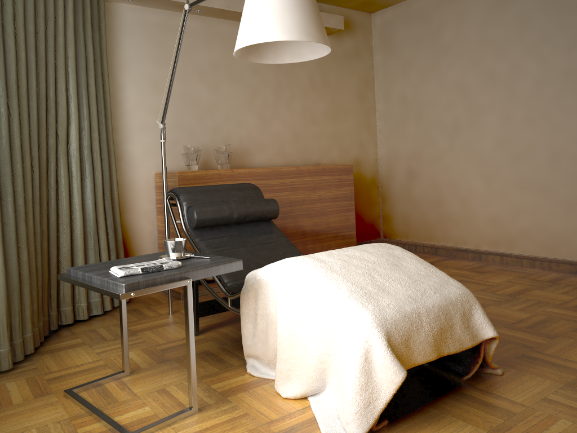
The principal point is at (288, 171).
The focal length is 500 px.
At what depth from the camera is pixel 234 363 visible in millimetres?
2273

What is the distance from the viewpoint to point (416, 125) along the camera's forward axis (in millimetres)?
4842

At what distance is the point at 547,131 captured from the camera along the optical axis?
3.83m

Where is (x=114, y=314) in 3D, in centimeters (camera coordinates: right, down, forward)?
(-111, 91, 317)

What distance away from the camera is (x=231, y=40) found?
13.9 feet

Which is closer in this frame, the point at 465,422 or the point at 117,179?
the point at 465,422

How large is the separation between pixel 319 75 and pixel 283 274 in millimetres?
3142

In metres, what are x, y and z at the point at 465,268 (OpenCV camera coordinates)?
(1.44, 0.79, 4.06)

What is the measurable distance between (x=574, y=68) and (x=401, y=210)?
6.69 ft

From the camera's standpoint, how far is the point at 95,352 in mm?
2504

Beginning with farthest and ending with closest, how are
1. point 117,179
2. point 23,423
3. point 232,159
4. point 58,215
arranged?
point 232,159 > point 117,179 > point 58,215 > point 23,423

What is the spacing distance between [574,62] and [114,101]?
339 cm

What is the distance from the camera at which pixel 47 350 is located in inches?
101

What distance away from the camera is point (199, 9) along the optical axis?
12.9 feet

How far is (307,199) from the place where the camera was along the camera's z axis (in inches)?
163

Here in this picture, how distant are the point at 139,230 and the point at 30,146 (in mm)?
1272

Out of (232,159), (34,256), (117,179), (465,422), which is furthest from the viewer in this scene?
(232,159)

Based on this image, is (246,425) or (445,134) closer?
(246,425)

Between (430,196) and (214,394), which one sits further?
(430,196)

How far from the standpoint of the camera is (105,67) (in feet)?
11.2

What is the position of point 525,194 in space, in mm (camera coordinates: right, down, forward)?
(1901, 181, 3993)

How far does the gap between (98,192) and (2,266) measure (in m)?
0.98

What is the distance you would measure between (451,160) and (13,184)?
3.53 m
